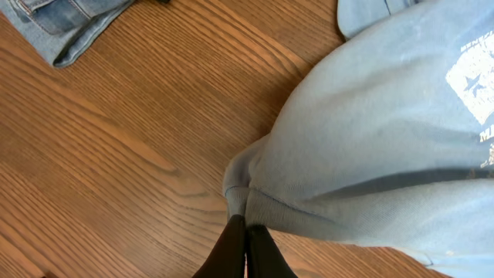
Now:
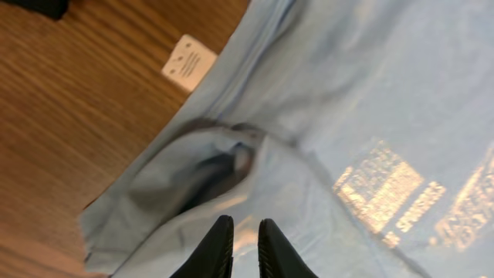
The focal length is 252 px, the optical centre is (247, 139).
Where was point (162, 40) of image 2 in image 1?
[218, 13]
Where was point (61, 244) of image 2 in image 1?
[155, 145]
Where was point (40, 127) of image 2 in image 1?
[151, 69]
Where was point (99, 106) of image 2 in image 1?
[182, 54]
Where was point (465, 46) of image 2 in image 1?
out of view
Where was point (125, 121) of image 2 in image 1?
[196, 63]
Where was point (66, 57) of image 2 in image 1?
[167, 28]
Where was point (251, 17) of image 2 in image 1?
out of view
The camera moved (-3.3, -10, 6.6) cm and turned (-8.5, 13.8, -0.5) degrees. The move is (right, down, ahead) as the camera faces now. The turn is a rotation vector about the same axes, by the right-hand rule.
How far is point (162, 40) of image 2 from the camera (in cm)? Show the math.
Same point in image 1: (218, 13)
Lens distortion: small
With the camera's turn undone = (218, 13) rotated by (8.5, -13.8, 0.5) degrees = (149, -49)
Shift in y = -49 − 40 = -89 px
Pixels from centre = -49 − 139 = -188 px
Depth = (focal length × move down − pixels from centre × move ahead) / shift = (252 × (-10) − (-188) × 6.6) / (-89) = (-2520 − (-1240.8)) / (-89) = -1279.2 / (-89) = 14.4 cm
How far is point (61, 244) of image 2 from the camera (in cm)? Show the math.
Same point in image 1: (155, 145)
Lens distortion: small
With the camera's turn undone = (155, 145) rotated by (8.5, -13.8, 0.5) degrees = (77, 104)
Shift in y = 104 − 244 = -140 px
Pixels from centre = 104 − 139 = -35 px
Depth = (focal length × move down − pixels from centre × move ahead) / shift = (252 × (-10) − (-35) × 6.6) / (-140) = (-2520 − (-231)) / (-140) = -2289 / (-140) = 16.4 cm
